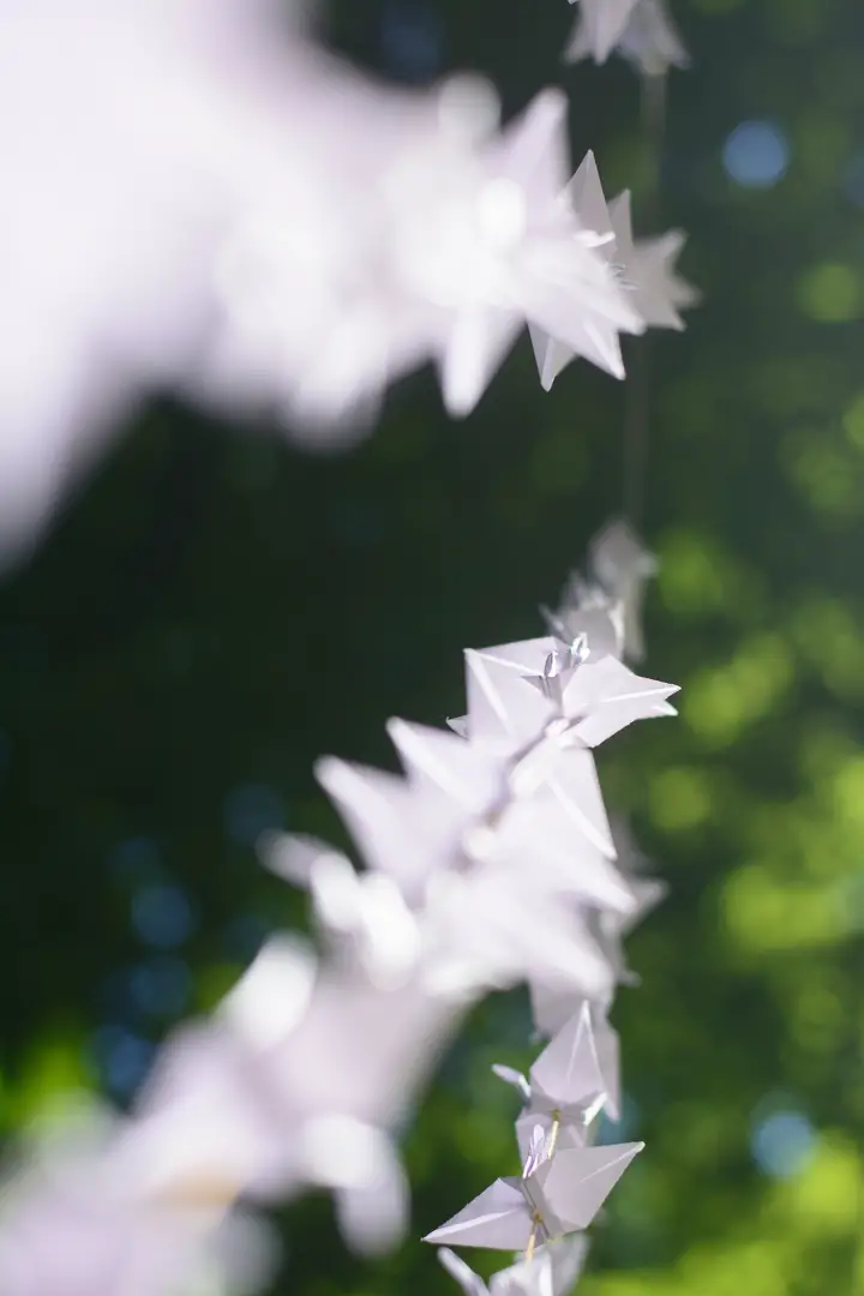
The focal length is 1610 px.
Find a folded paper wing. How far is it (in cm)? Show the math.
Position in the image: (569, 1072)
Edge pixels: (563, 1116), (583, 1003)
Apparent span = sqrt((583 - 563)^2 + (1116 - 1003)^2) = 115 px
Actual span ≈ 2.9 cm
Distance = focal length * actual span / apparent span = 1610 * 2.9 / 115 = 40.6 cm
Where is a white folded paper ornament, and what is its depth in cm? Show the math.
Position in the image: (540, 1200)
Edge pixels: (424, 1240), (641, 1149)
Apparent span = sqrt((641 - 424)^2 + (1240 - 1149)^2) = 235 px
Actual span ≈ 5.6 cm
Distance = focal length * actual span / apparent span = 1610 * 5.6 / 235 = 38.4 cm
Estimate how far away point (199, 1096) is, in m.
0.371
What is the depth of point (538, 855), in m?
0.382
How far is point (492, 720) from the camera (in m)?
0.371
